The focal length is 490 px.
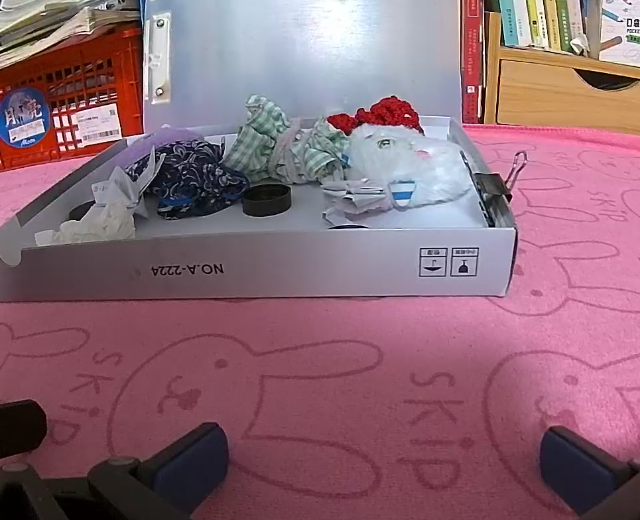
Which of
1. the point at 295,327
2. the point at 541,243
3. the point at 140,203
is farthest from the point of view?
the point at 140,203

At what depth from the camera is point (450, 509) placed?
12.7 cm

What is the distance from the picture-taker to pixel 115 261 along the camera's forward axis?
23.0cm

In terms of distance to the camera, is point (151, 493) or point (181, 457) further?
point (181, 457)

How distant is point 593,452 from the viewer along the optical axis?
94mm

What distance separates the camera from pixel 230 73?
0.466 metres

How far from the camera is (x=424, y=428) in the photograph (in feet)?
0.516

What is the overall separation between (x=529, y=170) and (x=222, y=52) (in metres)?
0.314

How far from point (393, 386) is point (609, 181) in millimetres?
299

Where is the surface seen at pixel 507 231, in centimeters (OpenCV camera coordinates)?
(8.1, -1.4, 20.4)

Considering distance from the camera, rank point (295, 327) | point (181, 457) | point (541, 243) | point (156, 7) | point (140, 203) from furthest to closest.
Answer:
point (156, 7), point (140, 203), point (541, 243), point (295, 327), point (181, 457)

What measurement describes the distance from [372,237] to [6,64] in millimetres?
457

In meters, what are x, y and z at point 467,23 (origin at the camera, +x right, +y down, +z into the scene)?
(0.138, -0.242, 0.442)

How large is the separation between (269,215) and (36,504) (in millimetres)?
259

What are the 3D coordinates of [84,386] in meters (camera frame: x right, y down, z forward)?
(-0.102, 0.050, 0.189)

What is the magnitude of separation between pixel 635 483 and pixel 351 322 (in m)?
0.151

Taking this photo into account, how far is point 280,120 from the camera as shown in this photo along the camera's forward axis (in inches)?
13.88

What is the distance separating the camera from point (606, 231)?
27.9 cm

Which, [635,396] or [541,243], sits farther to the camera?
[541,243]

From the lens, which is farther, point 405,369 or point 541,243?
point 541,243

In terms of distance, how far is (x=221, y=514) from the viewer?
13.4cm

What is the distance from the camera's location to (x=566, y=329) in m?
0.198

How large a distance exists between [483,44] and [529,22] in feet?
0.292
